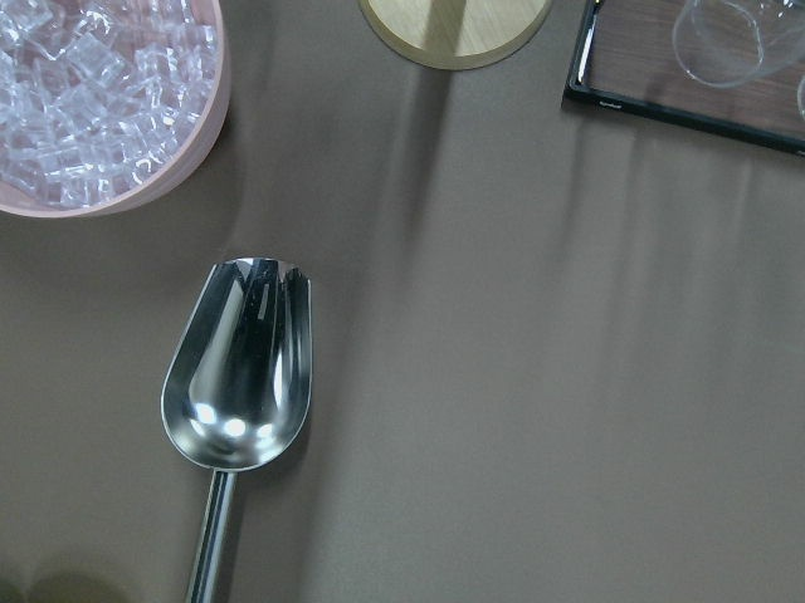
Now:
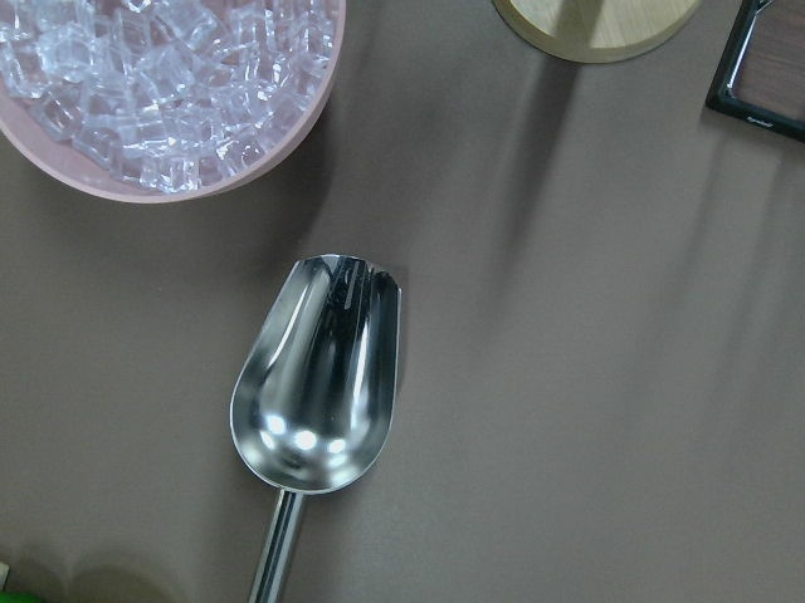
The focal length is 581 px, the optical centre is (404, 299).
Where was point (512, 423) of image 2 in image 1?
[427, 395]
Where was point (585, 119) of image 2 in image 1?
[461, 118]
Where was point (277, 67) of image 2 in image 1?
[180, 96]
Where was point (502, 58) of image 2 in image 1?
[383, 73]
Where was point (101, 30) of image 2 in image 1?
[21, 78]
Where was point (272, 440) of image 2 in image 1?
[202, 428]
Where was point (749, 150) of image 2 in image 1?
[606, 130]
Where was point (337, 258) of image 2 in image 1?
[252, 260]
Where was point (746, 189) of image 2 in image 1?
[609, 164]
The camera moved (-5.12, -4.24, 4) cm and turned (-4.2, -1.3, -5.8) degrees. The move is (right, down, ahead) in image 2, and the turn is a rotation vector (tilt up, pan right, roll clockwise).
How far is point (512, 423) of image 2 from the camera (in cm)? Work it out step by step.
In image 1: (427, 395)
Lens distortion: small
Without the rotation = (427, 395) rotated by (4.2, 1.3, 5.8) degrees = (432, 354)
Disparity in x = 432 - 512 = -80 px
Pixels from centre = 432 - 404 = 28 px
Depth = (focal length * move right - pixels from centre * move ahead) / disparity = (581 * (-5.12) - 28 * 4) / (-80) = (-2974.72 - 112) / (-80) = -3086.72 / (-80) = 38.6 cm
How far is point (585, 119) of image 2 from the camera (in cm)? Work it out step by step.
In image 1: (461, 118)
Lens distortion: small
Without the rotation = (461, 118) rotated by (4.2, 1.3, 5.8) degrees = (497, 77)
Disparity in x = 497 - 585 = -88 px
Pixels from centre = 497 - 404 = 93 px
Depth = (focal length * move right - pixels from centre * move ahead) / disparity = (581 * (-5.12) - 93 * 4) / (-88) = (-2974.72 - 372) / (-88) = -3346.72 / (-88) = 38.0 cm
